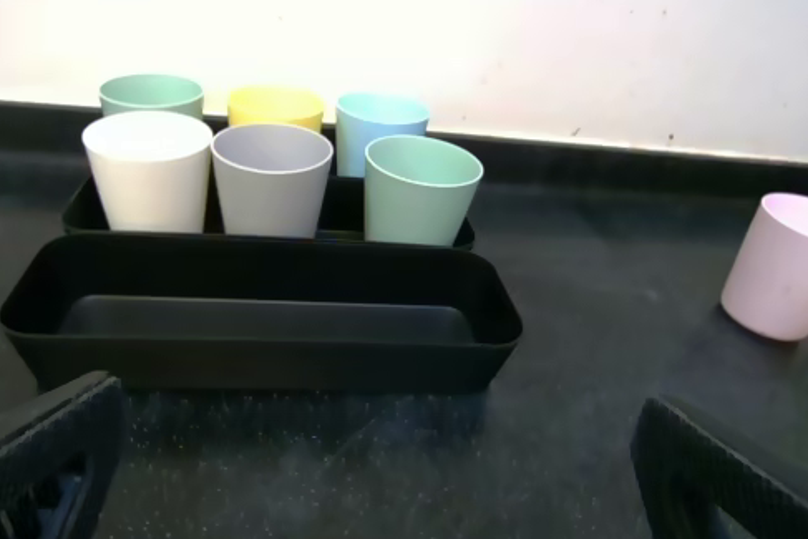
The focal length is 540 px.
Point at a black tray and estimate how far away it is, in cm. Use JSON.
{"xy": [261, 310], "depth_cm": 34.0}
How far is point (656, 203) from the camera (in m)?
0.56
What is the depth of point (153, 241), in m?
0.32
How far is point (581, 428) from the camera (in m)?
0.29
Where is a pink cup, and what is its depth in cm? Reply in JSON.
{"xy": [798, 264], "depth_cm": 35.2}
